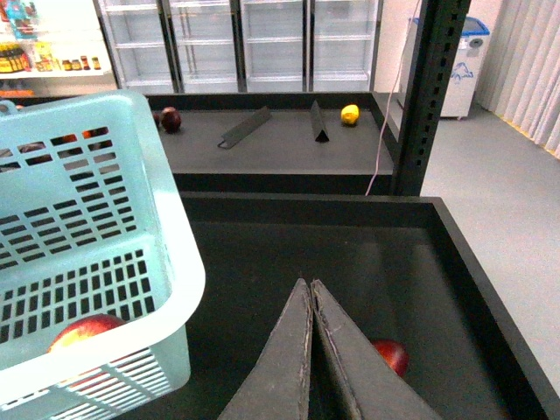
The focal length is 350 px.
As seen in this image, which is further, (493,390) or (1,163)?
(493,390)

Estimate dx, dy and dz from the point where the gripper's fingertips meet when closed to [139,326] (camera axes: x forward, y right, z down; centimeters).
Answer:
(8.3, -8.2, 3.7)

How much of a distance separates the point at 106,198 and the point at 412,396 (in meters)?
0.428

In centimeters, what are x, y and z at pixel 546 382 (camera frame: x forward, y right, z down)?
(43.2, 33.2, 21.1)

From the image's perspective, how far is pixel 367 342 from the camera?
0.243 feet

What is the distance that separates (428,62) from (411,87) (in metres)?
0.059

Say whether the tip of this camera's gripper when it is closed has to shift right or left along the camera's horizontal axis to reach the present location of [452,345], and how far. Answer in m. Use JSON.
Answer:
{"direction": "right", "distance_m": 0.263}

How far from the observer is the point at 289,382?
0.063m

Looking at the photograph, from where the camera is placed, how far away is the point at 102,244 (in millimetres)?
450

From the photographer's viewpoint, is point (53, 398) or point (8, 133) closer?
point (53, 398)

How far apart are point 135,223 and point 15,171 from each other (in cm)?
14.2

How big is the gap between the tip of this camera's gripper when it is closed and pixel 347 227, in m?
0.712

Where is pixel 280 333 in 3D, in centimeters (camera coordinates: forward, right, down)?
(7.5, 0.0, 2.6)

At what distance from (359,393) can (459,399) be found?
20.60 inches

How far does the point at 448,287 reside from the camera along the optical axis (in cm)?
64.6

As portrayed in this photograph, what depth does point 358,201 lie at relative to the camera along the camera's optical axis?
0.768m

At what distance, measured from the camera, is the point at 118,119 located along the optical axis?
0.373m

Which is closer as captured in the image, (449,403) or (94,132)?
(94,132)

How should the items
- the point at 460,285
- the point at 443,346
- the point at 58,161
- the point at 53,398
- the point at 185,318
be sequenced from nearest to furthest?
the point at 185,318 < the point at 53,398 < the point at 58,161 < the point at 443,346 < the point at 460,285

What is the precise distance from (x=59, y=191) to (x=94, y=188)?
36 millimetres

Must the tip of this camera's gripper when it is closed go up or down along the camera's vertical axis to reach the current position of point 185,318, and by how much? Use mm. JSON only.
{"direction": "down", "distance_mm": 34}

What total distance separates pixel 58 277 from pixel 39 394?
26.2cm

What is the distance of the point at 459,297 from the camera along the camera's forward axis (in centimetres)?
61.4

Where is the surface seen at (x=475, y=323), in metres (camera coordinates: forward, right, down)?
(0.558, 0.315, 0.176)

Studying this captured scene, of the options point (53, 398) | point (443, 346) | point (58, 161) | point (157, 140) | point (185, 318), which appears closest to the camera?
point (185, 318)

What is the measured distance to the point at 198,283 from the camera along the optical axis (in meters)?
0.202

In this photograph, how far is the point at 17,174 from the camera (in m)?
0.360
